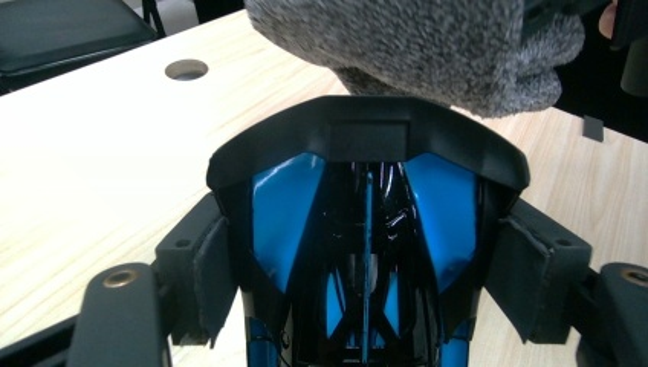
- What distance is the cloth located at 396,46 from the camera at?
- About 11.4 centimeters from the camera.
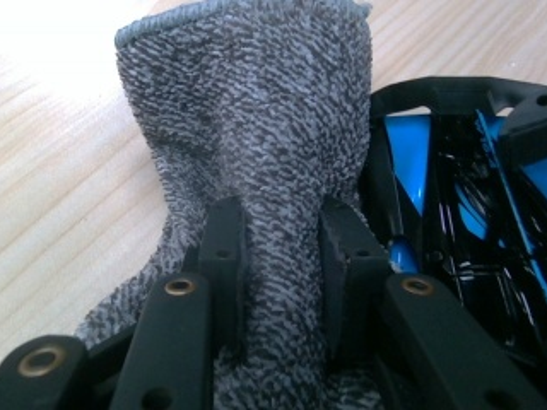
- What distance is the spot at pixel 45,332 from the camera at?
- About 10.8 centimeters from the camera.
